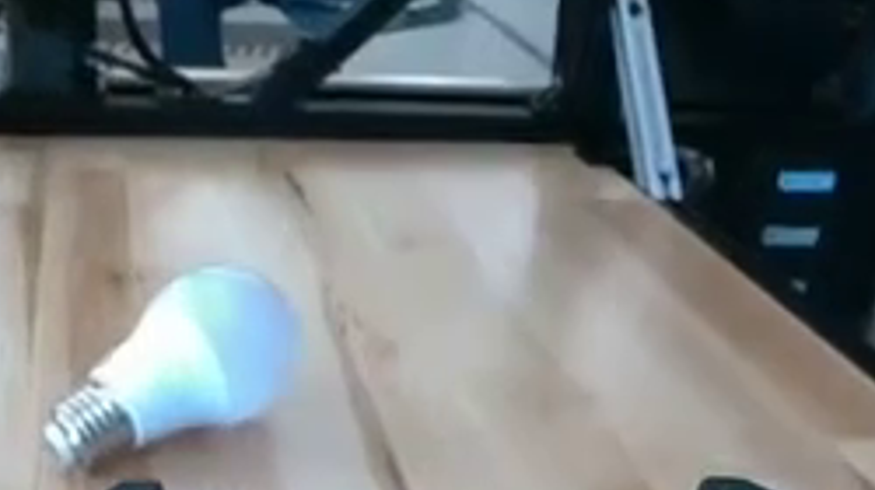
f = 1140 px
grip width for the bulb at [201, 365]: 46 mm
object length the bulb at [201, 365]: 76 mm
